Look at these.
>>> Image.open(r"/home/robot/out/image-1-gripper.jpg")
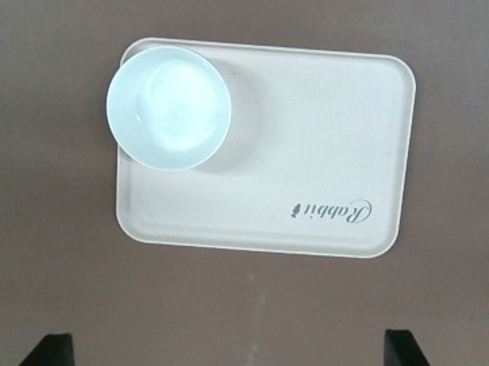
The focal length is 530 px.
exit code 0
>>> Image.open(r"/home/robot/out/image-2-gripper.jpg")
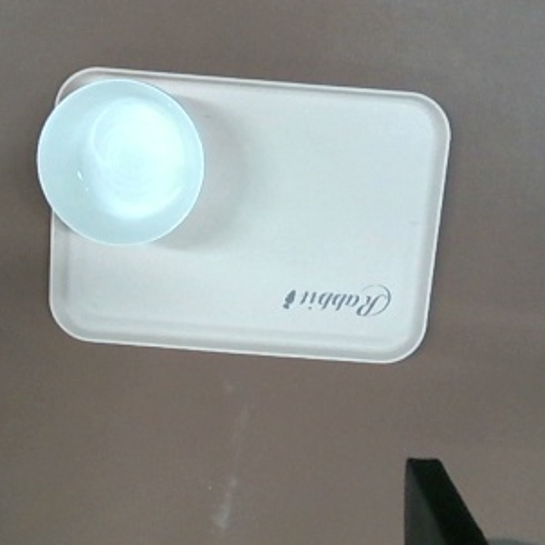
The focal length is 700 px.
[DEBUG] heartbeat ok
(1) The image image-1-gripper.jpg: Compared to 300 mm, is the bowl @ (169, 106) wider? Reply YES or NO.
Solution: NO.
